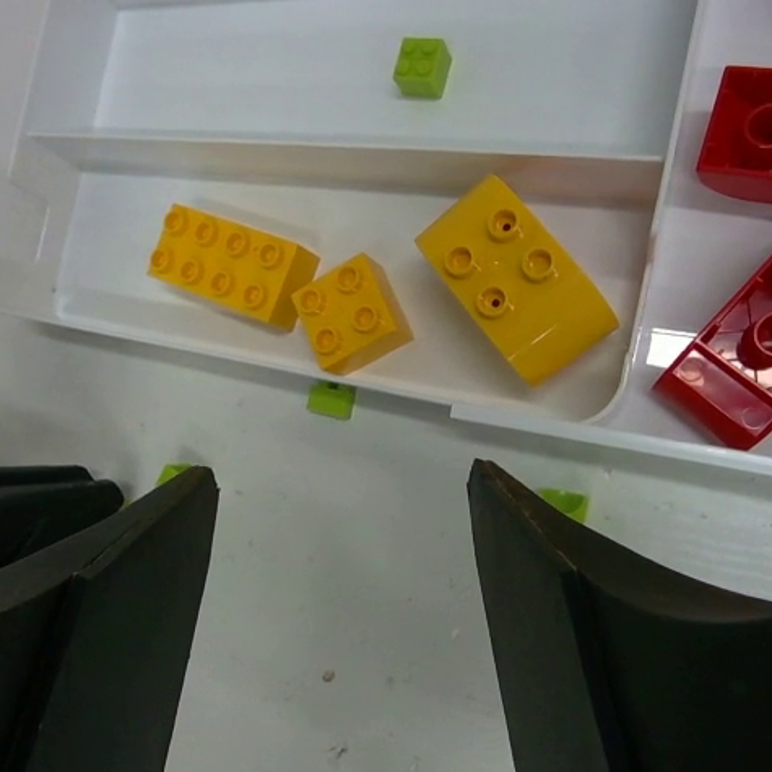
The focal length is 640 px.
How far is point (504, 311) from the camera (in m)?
0.180
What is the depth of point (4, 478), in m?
0.248
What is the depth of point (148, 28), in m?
0.300
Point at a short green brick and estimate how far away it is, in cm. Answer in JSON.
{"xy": [423, 60], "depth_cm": 22.9}
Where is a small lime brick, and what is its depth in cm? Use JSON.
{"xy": [330, 399], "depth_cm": 24.2}
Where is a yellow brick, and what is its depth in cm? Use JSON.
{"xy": [517, 283], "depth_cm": 18.2}
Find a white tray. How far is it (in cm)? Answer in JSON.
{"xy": [257, 112], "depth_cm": 27.1}
